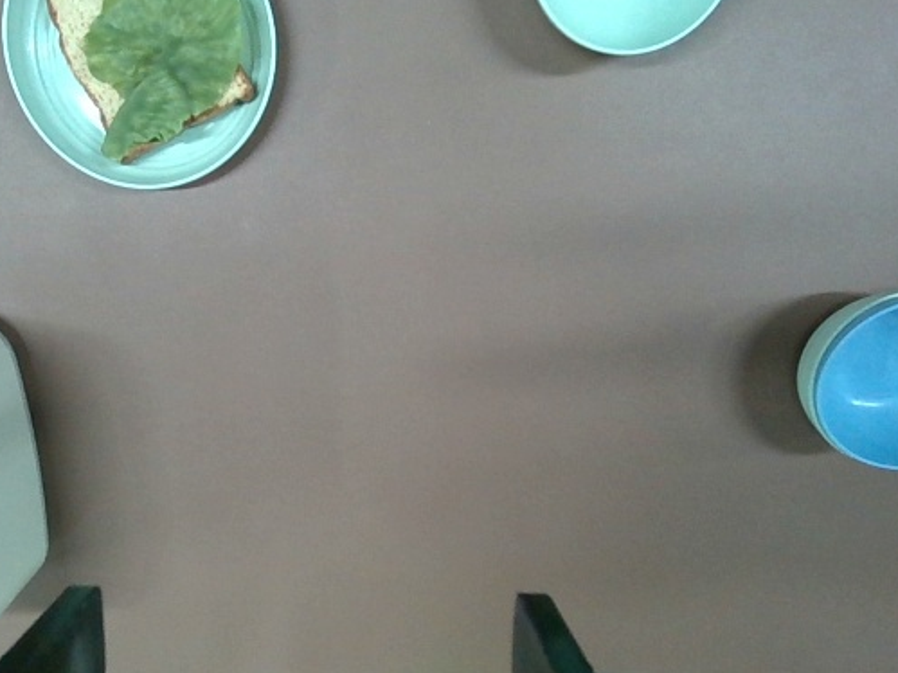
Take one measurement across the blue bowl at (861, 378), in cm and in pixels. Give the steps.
Real size ≈ 12.1 cm
Opposite edges: (861, 301), (861, 461)
Size in the image = 461 - 301 = 160 px
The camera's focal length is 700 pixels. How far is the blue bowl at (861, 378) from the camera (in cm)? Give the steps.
Depth = focal length × real size / size in the image = 700 × 12.1 / 160 = 52.9 cm
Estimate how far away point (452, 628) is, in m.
0.65
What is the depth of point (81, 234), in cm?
56.2
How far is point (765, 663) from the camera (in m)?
0.64
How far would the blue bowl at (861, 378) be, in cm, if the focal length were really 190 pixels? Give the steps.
Depth = focal length × real size / size in the image = 190 × 12.1 / 160 = 14.4 cm
